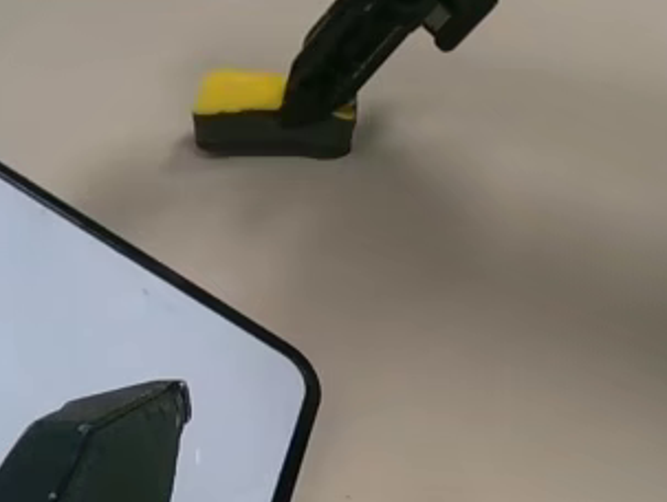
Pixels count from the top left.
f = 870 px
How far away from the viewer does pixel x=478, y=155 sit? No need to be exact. roughly 0.36 metres
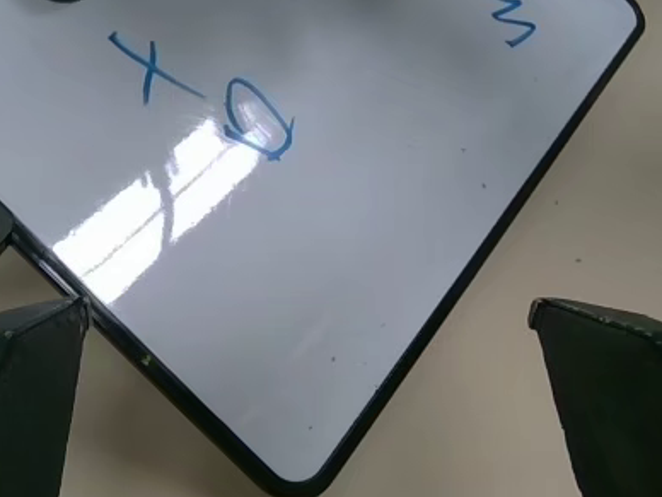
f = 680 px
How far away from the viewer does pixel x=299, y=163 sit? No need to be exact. roughly 0.21 metres
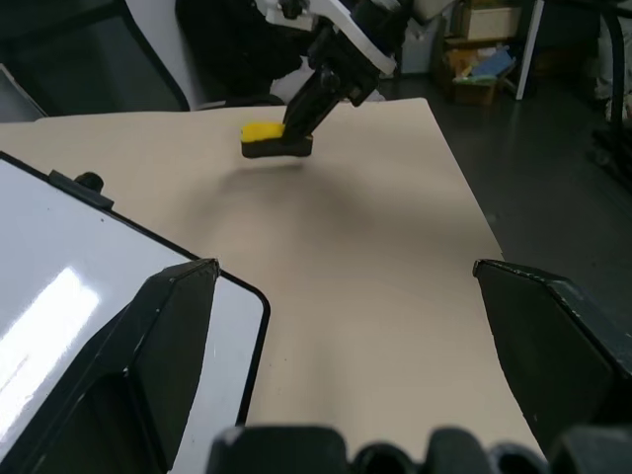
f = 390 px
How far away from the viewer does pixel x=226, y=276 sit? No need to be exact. roughly 0.23 metres
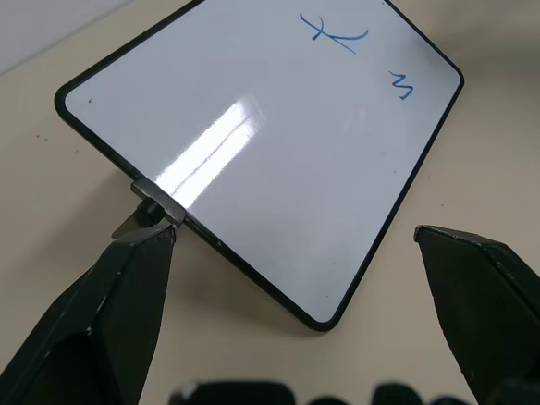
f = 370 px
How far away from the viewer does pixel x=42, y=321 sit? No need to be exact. roughly 0.06 metres
